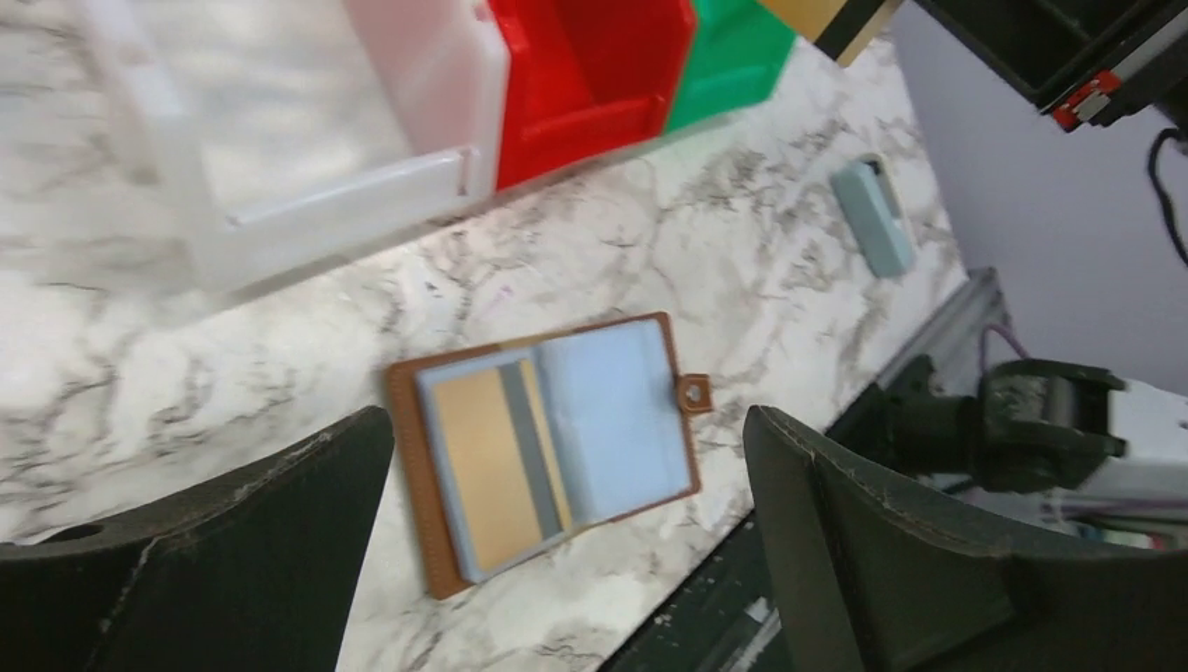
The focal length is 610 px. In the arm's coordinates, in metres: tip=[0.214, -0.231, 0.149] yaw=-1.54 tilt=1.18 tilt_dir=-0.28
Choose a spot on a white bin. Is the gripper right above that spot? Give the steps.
White bin: pixel (307, 150)
Going straight down, the gripper lands at: (384, 440)
Error right in the image ≈ -0.042 m
Error up in the image ≈ 0.117 m
Image right, in the arm's axes = (cos(yaw), sin(yaw)) = (cos(-1.54), sin(-1.54)) = (0.031, -1.000)
Image up, in the arm's axes = (-sin(yaw), cos(yaw)) = (1.000, 0.031)
Move = error right × image right + error up × image up = -0.042 × (0.031, -1.000) + 0.117 × (1.000, 0.031) = (0.116, 0.046) m
New position = tip + move = (0.214, -0.231) + (0.116, 0.046) = (0.330, -0.185) m
Distance to move = √(0.116² + 0.046²) = 0.125 m
Lined up (within 0.02 m)? 0.125 ≥ 0.02, so no
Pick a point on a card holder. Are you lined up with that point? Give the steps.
Card holder: pixel (534, 416)
Going straight down, the gripper lands at: (384, 440)
Error right in the image ≈ 0.068 m
Error up in the image ≈ 0.014 m
Image right, in the arm's axes = (cos(yaw), sin(yaw)) = (cos(-1.54), sin(-1.54)) = (0.031, -1.000)
Image up, in the arm's axes = (-sin(yaw), cos(yaw)) = (1.000, 0.031)
Move = error right × image right + error up × image up = 0.068 × (0.031, -1.000) + 0.014 × (1.000, 0.031) = (0.016, -0.068) m
New position = tip + move = (0.214, -0.231) + (0.016, -0.068) = (0.230, -0.299) m
Distance to move = √(0.016² + (-0.068)²) = 0.070 m
Lined up (within 0.02 m)? 0.070 ≥ 0.02, so no
